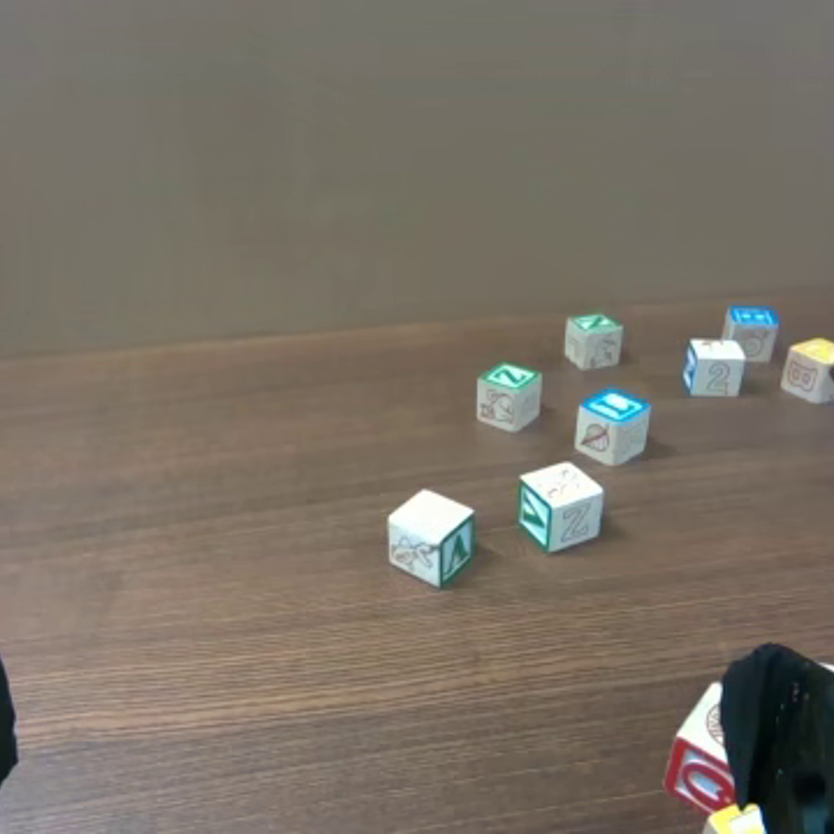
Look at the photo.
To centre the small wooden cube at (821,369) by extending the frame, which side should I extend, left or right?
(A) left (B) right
B

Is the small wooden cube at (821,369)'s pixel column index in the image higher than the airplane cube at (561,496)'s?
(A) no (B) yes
B

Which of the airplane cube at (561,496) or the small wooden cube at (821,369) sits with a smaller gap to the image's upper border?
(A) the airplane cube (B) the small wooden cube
B

